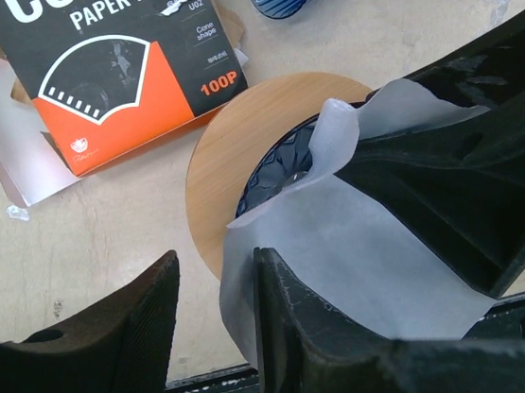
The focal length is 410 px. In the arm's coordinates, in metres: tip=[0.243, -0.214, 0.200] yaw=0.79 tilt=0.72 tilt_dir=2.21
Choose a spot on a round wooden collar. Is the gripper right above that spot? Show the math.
Round wooden collar: at (269, 109)
Spot straight below the gripper: (212, 225)
Offset right in the picture ≈ 0.026 m
Offset up in the picture ≈ 0.055 m
Picture right, in the arm's axes = (cos(yaw), sin(yaw)) = (cos(0.79), sin(0.79)) = (0.704, 0.710)
Picture up, in the arm's axes = (-sin(yaw), cos(yaw)) = (-0.710, 0.704)
Move = offset right × picture right + offset up × picture up = 0.026 × (0.704, 0.710) + 0.055 × (-0.710, 0.704) = (-0.021, 0.057) m
Target = tip + move = (0.243, -0.214) + (-0.021, 0.057) = (0.222, -0.157) m
Distance to move = √((-0.021)² + 0.057²) = 0.061 m
Lined up (within 0.02 m)? 0.061 ≥ 0.02, so no
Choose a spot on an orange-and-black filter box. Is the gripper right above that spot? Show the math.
Orange-and-black filter box: at (105, 24)
Spot straight below the gripper: (212, 225)
Offset right in the picture ≈ -0.062 m
Offset up in the picture ≈ 0.112 m
Picture right, in the arm's axes = (cos(yaw), sin(yaw)) = (cos(0.79), sin(0.79)) = (0.704, 0.710)
Picture up, in the arm's axes = (-sin(yaw), cos(yaw)) = (-0.710, 0.704)
Move = offset right × picture right + offset up × picture up = -0.062 × (0.704, 0.710) + 0.112 × (-0.710, 0.704) = (-0.123, 0.035) m
Target = tip + move = (0.243, -0.214) + (-0.123, 0.035) = (0.120, -0.179) m
Distance to move = √((-0.123)² + 0.035²) = 0.128 m
Lined up (within 0.02 m)? 0.128 ≥ 0.02, so no
